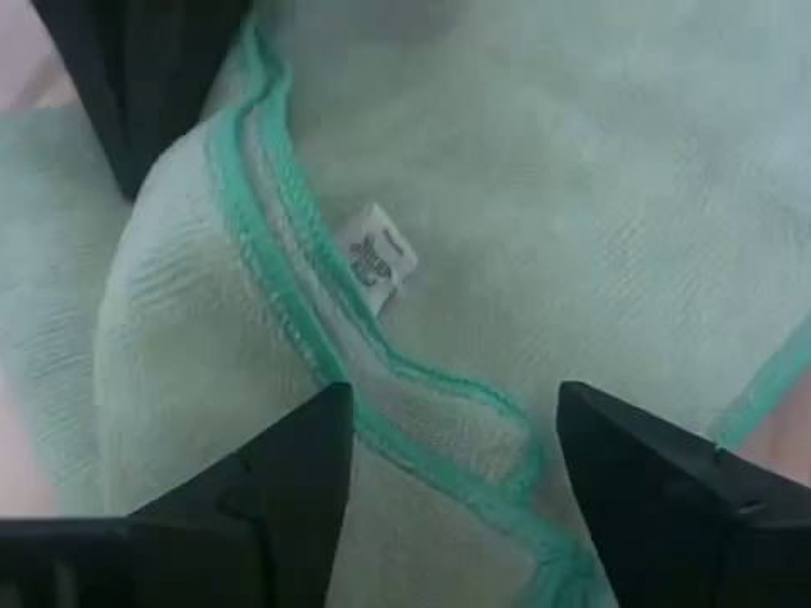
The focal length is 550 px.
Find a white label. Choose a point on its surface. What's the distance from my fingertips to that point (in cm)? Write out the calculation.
Where the fingertips would meet: at (458, 400), depth: about 10.9 cm
White label: at (372, 254), depth: about 14.0 cm
Ahead = object depth - fingertip depth = 14.0 - 10.9 = 3.1 cm
Right of the fingertips: about -1.9 cm
Down from the fingertips: about -3.2 cm
Total distance = sqrt(ahead^2 + right^2 + down^2) = sqrt(3.1^2 + (-1.9)^2 + (-3.2)^2) = 4.8 cm
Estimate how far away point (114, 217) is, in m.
0.157
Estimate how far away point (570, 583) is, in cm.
11.0
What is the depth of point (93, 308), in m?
0.146
